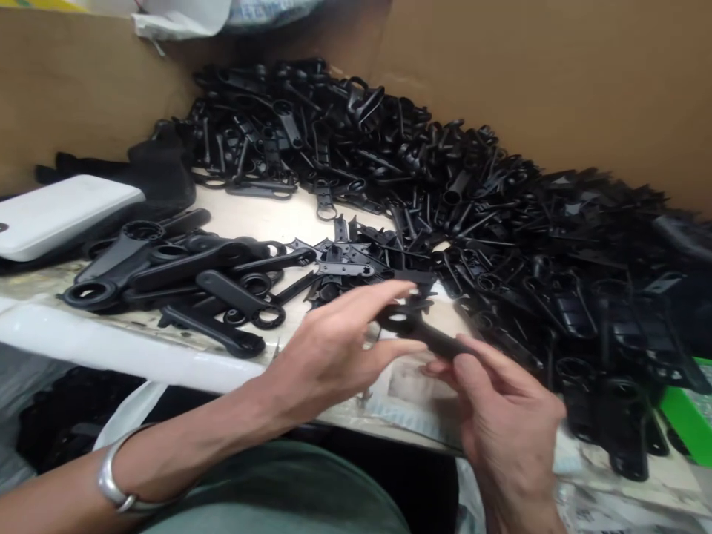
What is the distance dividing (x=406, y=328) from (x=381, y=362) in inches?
1.51

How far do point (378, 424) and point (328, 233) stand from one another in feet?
0.970

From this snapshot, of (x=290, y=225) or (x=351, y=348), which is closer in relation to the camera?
(x=351, y=348)

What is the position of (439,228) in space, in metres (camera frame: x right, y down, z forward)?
(0.141, -0.085, 0.387)

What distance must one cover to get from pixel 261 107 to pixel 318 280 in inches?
14.74

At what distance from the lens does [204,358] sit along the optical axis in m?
0.184

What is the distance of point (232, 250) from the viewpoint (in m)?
0.230

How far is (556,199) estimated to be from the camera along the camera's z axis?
1.414 feet

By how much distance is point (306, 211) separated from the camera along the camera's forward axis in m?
0.372

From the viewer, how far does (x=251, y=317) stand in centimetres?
22.4

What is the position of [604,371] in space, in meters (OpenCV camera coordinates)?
(0.251, 0.140, 0.230)

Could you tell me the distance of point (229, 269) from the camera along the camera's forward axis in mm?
231

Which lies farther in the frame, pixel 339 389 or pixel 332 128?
pixel 332 128

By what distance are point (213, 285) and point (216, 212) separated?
0.180 m

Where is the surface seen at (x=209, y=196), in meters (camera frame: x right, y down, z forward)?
(-0.215, -0.137, 0.343)

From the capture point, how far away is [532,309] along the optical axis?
0.267 meters

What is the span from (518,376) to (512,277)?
0.577 feet

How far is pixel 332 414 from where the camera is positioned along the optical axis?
0.667ft

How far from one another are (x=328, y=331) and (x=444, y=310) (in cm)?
21.9

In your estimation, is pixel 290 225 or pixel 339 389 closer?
pixel 339 389

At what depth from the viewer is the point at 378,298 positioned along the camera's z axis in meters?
0.154
